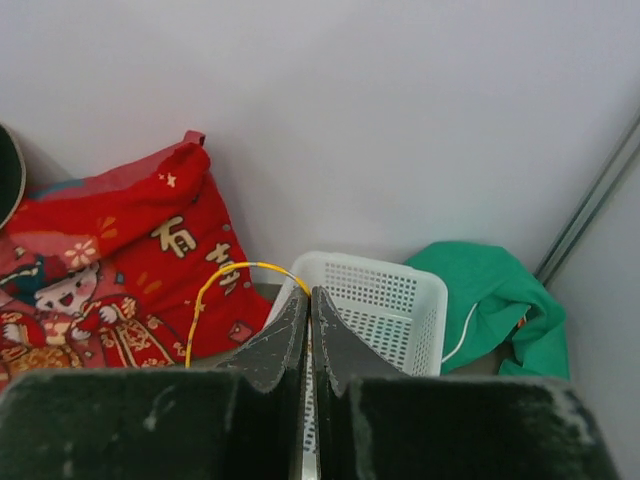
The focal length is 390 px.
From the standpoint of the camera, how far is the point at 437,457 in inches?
1.16

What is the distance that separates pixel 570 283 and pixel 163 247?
722mm

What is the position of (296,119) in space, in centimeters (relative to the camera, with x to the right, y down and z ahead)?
(-3.6, -19.0, 59.9)

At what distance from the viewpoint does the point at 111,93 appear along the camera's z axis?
0.58 metres

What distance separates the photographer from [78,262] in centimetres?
54.8

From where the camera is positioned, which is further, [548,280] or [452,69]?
[548,280]

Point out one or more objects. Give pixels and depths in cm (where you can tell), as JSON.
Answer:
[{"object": "green cloth", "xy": [490, 300], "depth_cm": 65.1}, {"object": "thin yellow cable", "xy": [222, 270]}]

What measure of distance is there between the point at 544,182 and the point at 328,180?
0.36m

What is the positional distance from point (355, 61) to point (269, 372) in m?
0.54

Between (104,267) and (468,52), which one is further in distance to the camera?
(104,267)

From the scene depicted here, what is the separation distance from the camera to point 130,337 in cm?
64.1

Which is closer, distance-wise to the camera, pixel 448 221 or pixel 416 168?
pixel 416 168

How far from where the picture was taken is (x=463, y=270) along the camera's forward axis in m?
0.68

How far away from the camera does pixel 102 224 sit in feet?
1.86

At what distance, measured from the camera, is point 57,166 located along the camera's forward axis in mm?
685

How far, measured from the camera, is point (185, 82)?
565mm

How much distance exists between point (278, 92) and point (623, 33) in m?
0.45

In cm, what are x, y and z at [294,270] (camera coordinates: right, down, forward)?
(-4.4, 4.7, 68.7)
